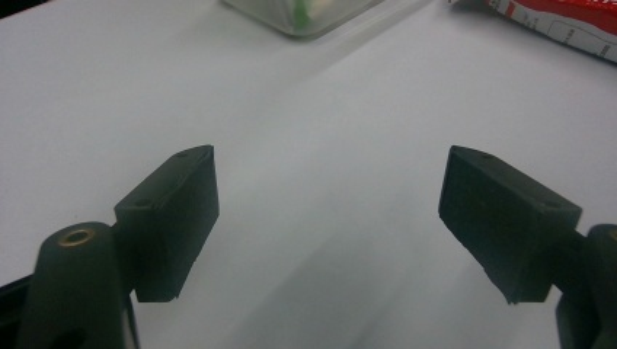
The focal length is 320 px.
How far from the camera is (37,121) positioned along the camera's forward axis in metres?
0.205

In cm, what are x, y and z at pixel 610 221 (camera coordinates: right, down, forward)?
(13.0, 2.0, 13.5)

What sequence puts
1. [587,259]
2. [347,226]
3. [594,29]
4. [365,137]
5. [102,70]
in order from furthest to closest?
[102,70] > [594,29] > [365,137] > [347,226] > [587,259]

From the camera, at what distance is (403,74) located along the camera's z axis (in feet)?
0.677

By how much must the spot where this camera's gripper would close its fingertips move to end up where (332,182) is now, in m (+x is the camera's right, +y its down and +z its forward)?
(0.002, 0.002, 0.046)

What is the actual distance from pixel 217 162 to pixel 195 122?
38mm

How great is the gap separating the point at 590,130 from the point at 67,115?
311 millimetres

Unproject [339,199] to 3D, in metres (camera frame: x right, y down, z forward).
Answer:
(0.015, 0.012, 0.151)

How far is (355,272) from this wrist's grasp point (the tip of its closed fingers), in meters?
0.043

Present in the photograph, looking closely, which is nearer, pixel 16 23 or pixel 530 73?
pixel 530 73

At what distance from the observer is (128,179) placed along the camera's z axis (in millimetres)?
168

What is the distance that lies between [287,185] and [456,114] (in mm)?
106

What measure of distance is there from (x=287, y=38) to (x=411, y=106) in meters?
0.116

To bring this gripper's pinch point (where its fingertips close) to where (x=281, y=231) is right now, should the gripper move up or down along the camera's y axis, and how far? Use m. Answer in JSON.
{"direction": "down", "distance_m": 0.024}

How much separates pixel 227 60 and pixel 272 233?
14.8 cm

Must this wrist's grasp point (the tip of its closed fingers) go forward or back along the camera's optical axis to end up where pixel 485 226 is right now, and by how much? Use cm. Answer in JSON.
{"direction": "back", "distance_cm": 2.7}

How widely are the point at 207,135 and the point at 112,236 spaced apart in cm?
12.2

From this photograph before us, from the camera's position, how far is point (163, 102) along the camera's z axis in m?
0.207

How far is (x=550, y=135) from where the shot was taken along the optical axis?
0.545 feet

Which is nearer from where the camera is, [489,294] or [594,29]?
[489,294]

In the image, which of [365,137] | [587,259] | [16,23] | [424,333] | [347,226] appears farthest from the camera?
[16,23]

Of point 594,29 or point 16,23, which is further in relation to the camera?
point 16,23

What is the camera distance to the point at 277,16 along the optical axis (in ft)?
0.759

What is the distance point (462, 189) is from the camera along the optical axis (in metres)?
0.092

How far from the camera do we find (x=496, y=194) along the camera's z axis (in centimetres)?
8.0

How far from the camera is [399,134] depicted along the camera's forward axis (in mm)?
174

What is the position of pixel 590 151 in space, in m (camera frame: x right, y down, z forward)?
(0.142, -0.012, 0.158)
